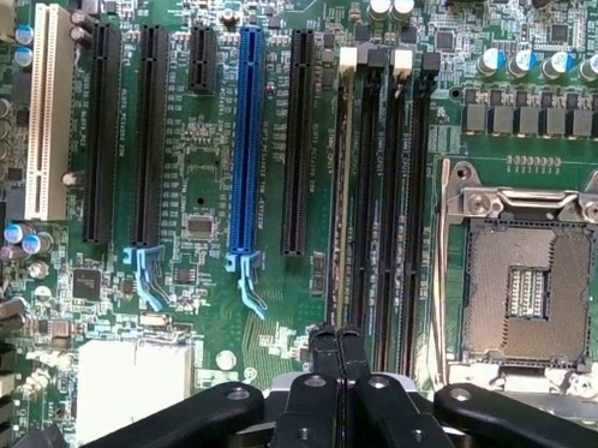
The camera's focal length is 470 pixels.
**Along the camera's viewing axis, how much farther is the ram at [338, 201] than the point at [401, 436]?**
105 millimetres.

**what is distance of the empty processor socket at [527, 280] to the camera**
190 millimetres.

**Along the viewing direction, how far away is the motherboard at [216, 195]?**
196 millimetres.

